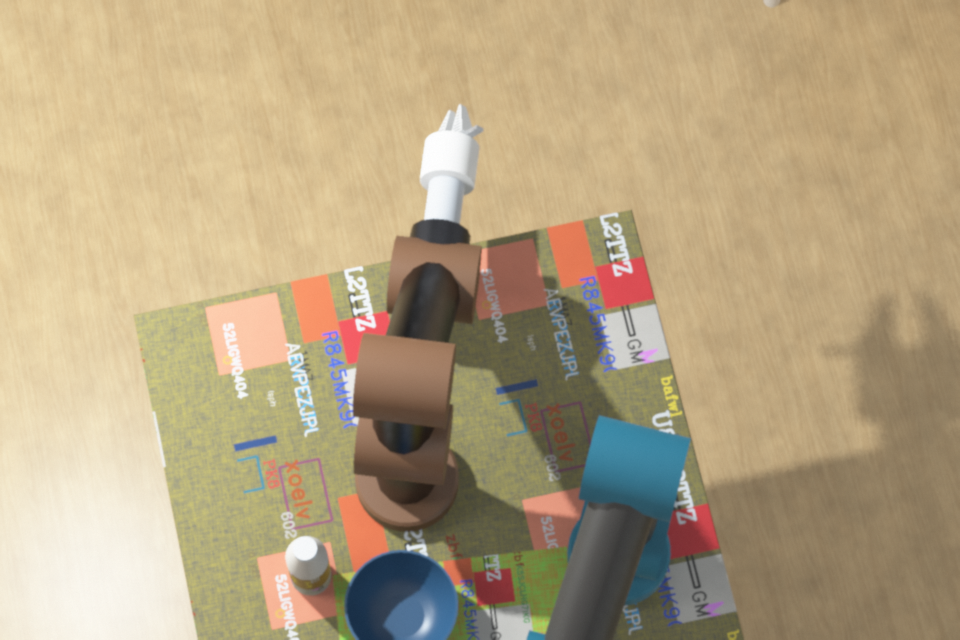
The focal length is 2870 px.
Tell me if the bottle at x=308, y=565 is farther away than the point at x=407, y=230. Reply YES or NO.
NO.
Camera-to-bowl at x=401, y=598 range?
Approximately 12.3 ft.
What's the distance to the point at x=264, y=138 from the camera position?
I'd estimate 15.7 ft.
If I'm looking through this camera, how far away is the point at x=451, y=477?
About 12.3 ft from the camera.
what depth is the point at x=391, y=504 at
About 12.3 ft.
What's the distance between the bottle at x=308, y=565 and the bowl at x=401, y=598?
Straight line: 0.5 ft.
